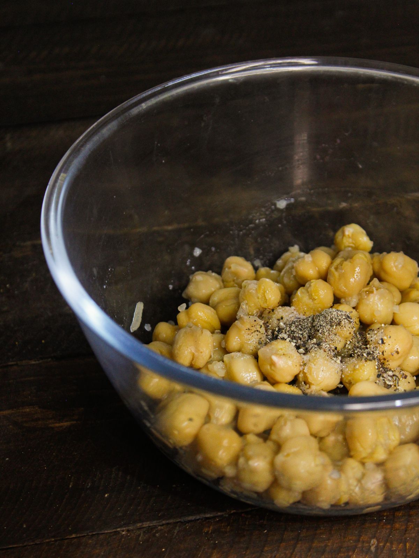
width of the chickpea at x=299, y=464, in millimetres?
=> It measures about 11 mm.
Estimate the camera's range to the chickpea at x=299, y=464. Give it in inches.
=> I'd estimate 8.7 in.
